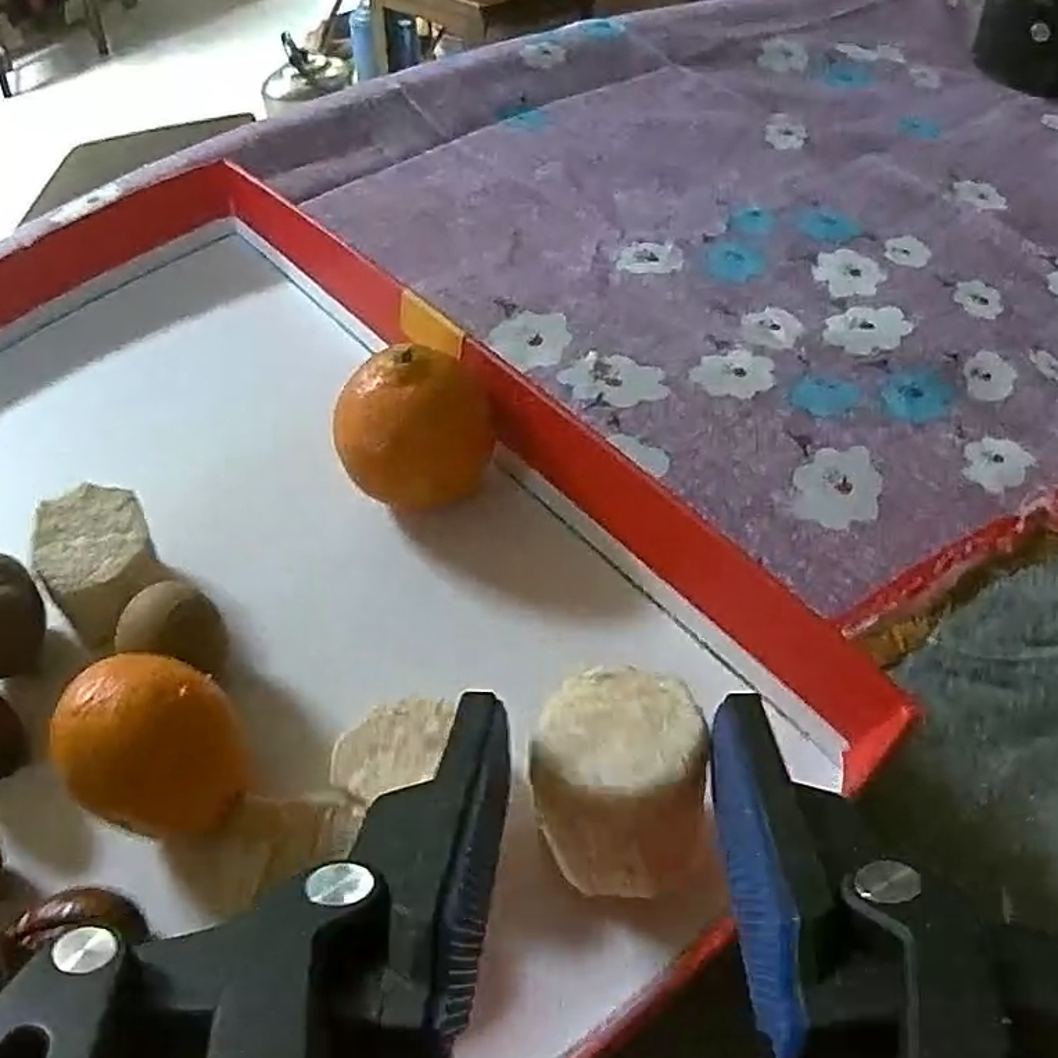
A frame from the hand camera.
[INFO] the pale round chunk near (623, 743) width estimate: 1 in
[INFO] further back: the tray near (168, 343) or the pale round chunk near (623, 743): the tray
